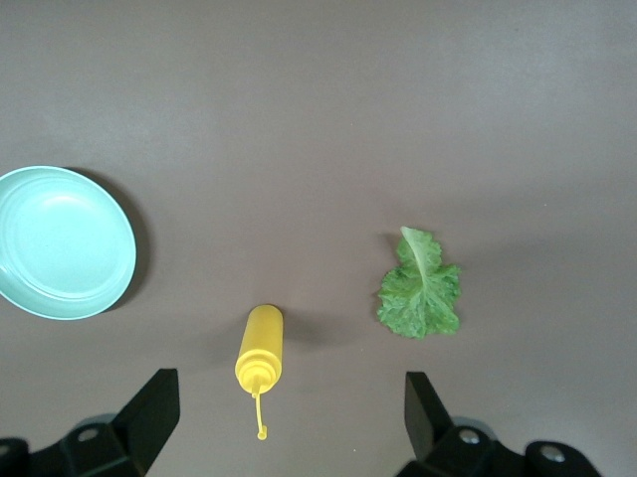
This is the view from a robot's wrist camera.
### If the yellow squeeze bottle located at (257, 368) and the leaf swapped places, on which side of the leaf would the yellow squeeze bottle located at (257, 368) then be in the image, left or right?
Right.

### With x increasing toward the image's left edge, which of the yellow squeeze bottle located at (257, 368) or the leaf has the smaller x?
The leaf.

